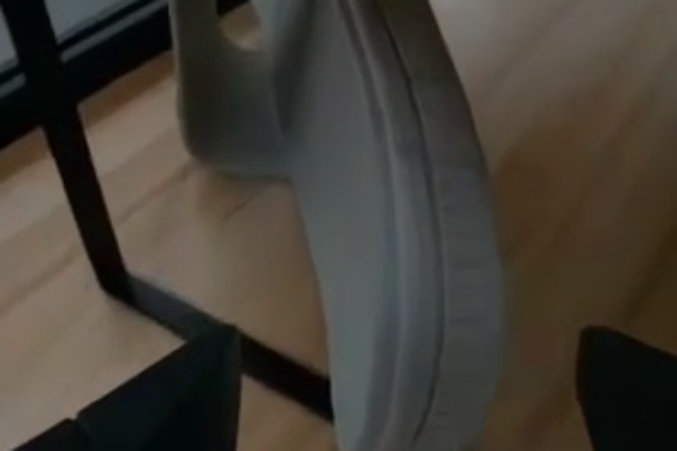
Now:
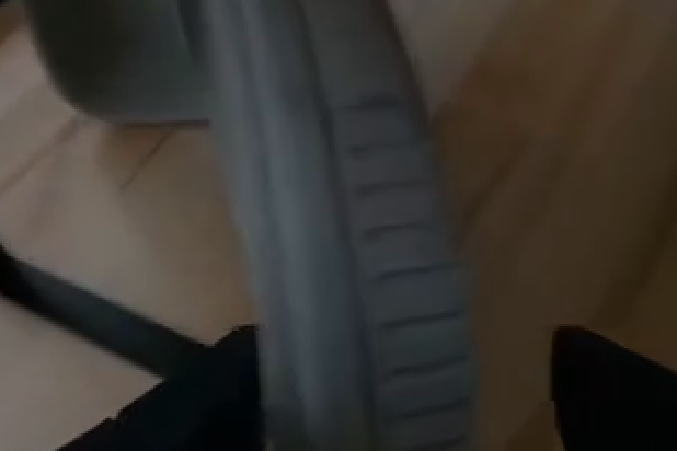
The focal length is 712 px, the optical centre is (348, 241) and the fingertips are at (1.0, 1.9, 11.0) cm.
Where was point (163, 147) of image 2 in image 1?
[253, 198]
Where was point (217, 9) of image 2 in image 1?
[346, 91]
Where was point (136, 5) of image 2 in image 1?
[242, 86]
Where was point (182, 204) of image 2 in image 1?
[266, 243]
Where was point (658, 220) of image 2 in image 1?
[638, 289]
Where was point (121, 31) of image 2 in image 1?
[230, 103]
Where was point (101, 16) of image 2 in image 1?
[226, 90]
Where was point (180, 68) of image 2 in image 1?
[272, 137]
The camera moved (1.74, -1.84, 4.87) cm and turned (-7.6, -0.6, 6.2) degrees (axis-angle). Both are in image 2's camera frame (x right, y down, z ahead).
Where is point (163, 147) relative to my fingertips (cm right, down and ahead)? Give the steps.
In image 1: (253, 198)
Lens distortion: small
Without the rotation = (253, 198) rotated by (7.6, 0.6, -6.2) degrees = (250, 113)
Shift in x = 250 - 163 = 87 px
Pixels from centre = 250 - 348 = -98 px
Depth = (focal length * move right - pixels from centre * move ahead) / shift = (712 * 1.74 - (-98) * 4.87) / 87 = (1238.88 - (-477.26)) / 87 = 1716.14 / 87 = 19.7 cm
Right of the camera = (x - centre x) * depth / focal length = (163 - 348) * 19.7 / 712 = -5.1 cm
Down from the camera = (y - centre y) * depth / focal length = (147 - 241) * 19.7 / 712 = -2.6 cm
Offset = (right, down, depth) - fingertips = (-5.1, -2.6, 19.7) - (1.0, 1.9, 11.0) = (-6.1, -4.5, 8.7) cm
Between the fingers? no
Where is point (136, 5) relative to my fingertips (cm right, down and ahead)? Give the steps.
In image 1: (242, 86)
Lens distortion: small
Without the rotation = (242, 86) rotated by (7.6, 0.6, -6.2) degrees = (224, -3)
Shift in x = 224 - 136 = 88 px
Pixels from centre = 224 - 348 = -124 px
Depth = (focal length * move right - pixels from centre * move ahead) / shift = (712 * 1.74 - (-124) * 4.87) / 88 = (1238.88 - (-603.88)) / 88 = 1842.76 / 88 = 20.9 cm
Right of the camera = (x - centre x) * depth / focal length = (136 - 348) * 20.9 / 712 = -6.2 cm
Down from the camera = (y - centre y) * depth / focal length = (5 - 241) * 20.9 / 712 = -6.9 cm
Offset = (right, down, depth) - fingertips = (-6.2, -6.9, 20.9) - (1.0, 1.9, 11.0) = (-7.2, -8.8, 9.9) cm
Between the fingers? no
